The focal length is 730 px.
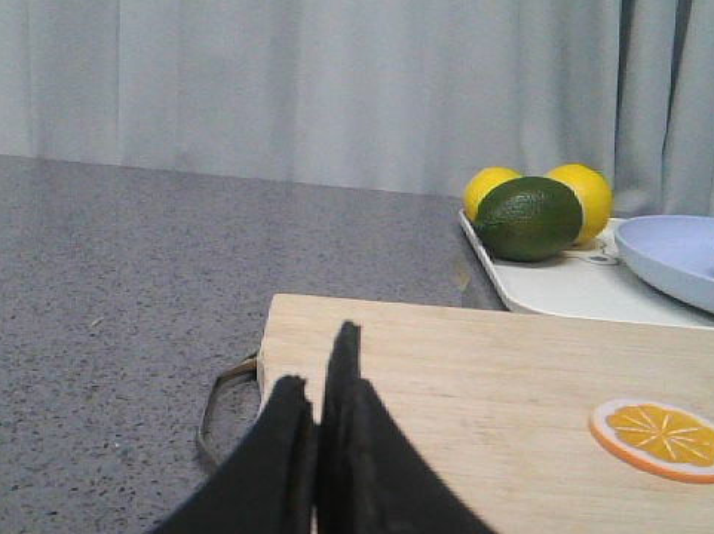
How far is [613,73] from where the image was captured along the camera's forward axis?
73.3cm

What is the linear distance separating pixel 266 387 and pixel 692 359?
229 mm

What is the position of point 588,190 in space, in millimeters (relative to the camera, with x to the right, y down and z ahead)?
(189, -62, 604)

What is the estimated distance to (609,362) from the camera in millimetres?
377

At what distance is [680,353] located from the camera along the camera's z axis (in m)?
0.397

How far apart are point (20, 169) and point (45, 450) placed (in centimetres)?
51.5

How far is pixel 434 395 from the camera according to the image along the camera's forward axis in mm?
323

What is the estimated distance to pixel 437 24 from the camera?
0.725 metres

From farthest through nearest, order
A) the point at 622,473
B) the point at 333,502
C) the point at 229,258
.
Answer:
the point at 229,258
the point at 622,473
the point at 333,502

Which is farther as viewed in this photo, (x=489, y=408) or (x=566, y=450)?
(x=489, y=408)

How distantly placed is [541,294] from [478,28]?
1.114ft

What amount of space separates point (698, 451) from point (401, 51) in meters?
0.530

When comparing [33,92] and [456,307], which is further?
[33,92]

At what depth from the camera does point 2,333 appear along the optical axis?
37.1cm

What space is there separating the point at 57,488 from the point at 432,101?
0.583 metres

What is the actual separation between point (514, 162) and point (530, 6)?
0.155 m

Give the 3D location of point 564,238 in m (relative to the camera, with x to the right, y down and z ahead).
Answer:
(0.157, -0.022, 0.557)

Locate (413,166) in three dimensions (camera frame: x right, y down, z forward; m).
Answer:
(0.060, -0.107, 0.777)

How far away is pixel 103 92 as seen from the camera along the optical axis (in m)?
0.727

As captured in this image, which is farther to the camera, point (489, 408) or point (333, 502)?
point (489, 408)

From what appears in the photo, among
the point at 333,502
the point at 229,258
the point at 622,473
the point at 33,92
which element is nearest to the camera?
the point at 333,502

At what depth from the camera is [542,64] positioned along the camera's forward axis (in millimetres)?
746

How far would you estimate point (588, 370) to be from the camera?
1.204 feet
